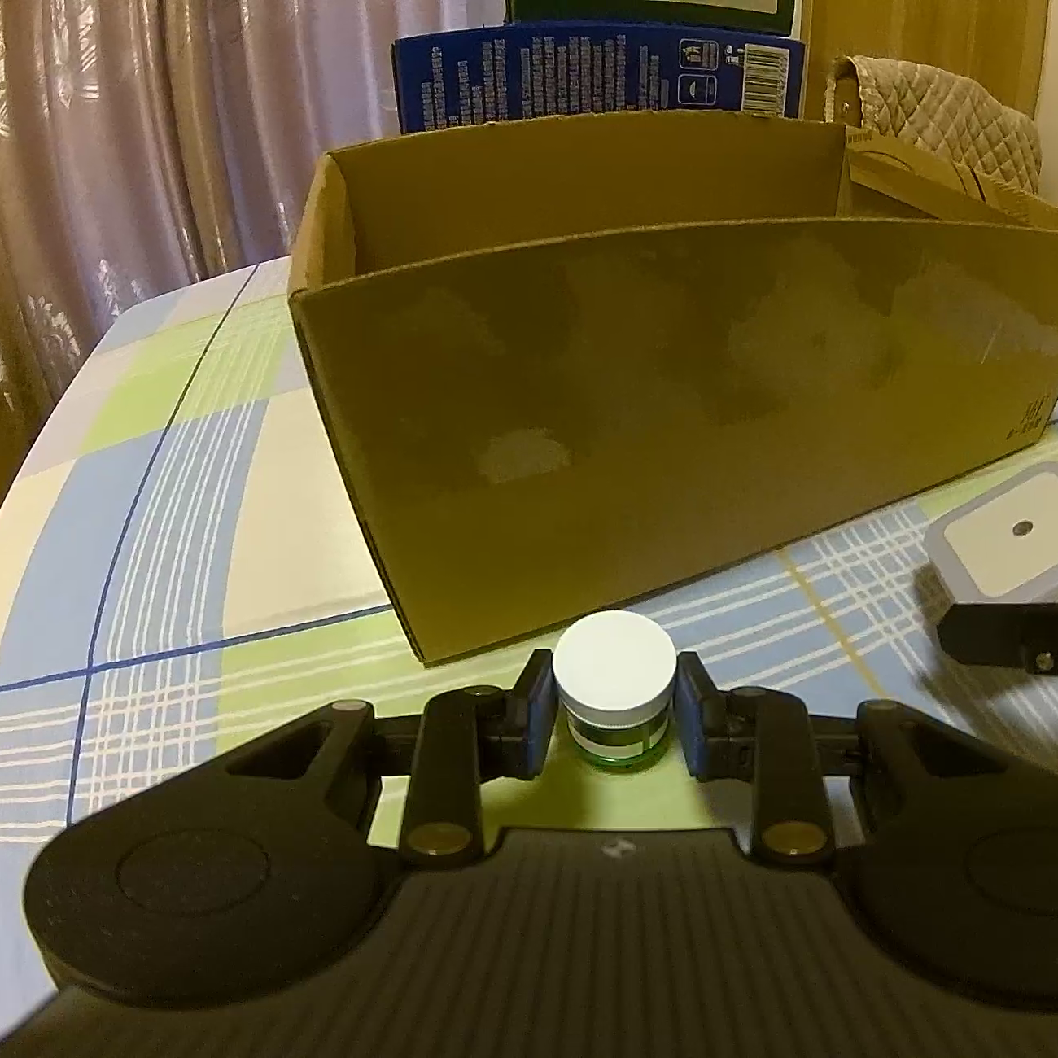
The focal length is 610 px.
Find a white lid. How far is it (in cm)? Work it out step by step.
Pixel: (612, 662)
Opposite edges: (553, 669), (675, 669)
Span in the image = 675 - 553 = 122 px
Actual span ≈ 2.9 cm
Distance from the camera = focal length * actual span / span in the image = 610 * 2.9 / 122 = 14.5 cm
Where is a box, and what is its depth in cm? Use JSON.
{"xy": [607, 358], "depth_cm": 13.7}
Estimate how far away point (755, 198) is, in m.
0.35
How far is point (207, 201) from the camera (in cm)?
91.6
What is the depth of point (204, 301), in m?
0.42
